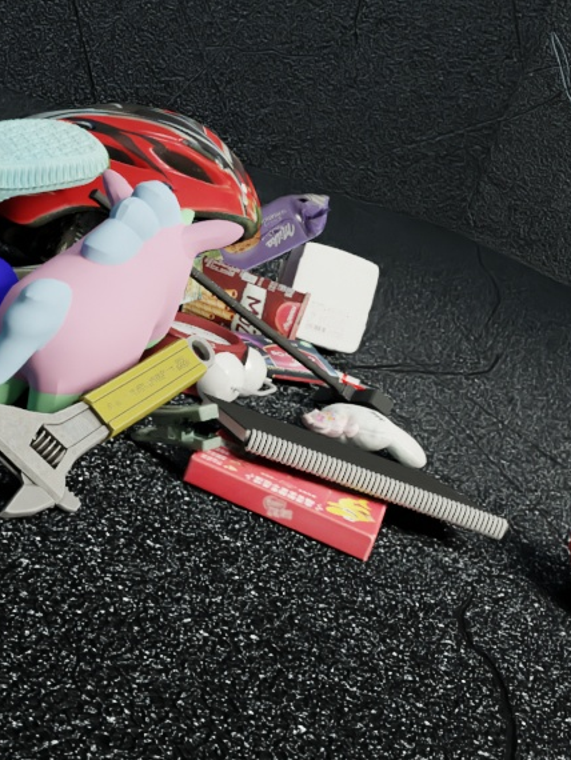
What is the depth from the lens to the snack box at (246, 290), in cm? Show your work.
Edges: (195, 263), (306, 305)
Physical size parallel to the image plane ≈ 12.4 cm
Size in the image = √((306 - 195)² + (305 - 263)²) = 119 px
Focal length ≈ 1220 px
Depth = focal length × physical size / size in the image = 1220 × 12.4 / 119 = 127.1 cm
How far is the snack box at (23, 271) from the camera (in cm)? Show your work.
Edges: (16, 275), (202, 290)
Physical size parallel to the image plane ≈ 16.3 cm
Size in the image = √((202 - 16)² + (290 - 275)²) = 187 px
Depth = focal length × physical size / size in the image = 1220 × 16.3 / 187 = 106.3 cm
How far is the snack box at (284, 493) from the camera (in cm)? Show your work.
Edges: (190, 456), (378, 533)
Physical size parallel to the image plane ≈ 14.1 cm
Size in the image = √((378 - 190)² + (533 - 456)²) = 203 px
Depth = focal length × physical size / size in the image = 1220 × 14.1 / 203 = 84.7 cm
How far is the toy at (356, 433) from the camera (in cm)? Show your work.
Edges: (302, 416), (426, 461)
Physical size parallel to the image plane ≈ 11.1 cm
Size in the image = √((426 - 302)² + (461 - 416)²) = 132 px
Depth = focal length × physical size / size in the image = 1220 × 11.1 / 132 = 102.6 cm
